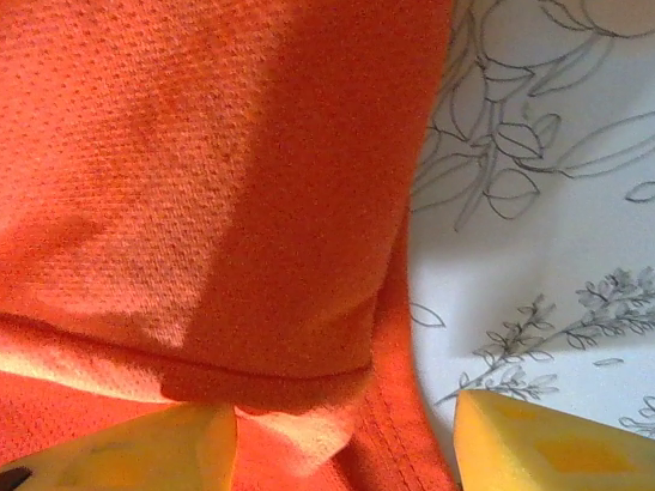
the spot at (337,331) depth estimate:
8.7 cm
the spot at (268,461) distance from viewpoint:
11.2 cm
the spot at (416,282) vs the spot at (189,117) farther:
the spot at (416,282)
real distance the spot at (337,331) to the spot at (189,117):
4.5 cm
the spot at (235,132) range from camera:
7.2 cm
the spot at (435,454) z-depth:
11.6 cm
the spot at (235,132) ↔ the spot at (416,282) distance:
4.6 cm
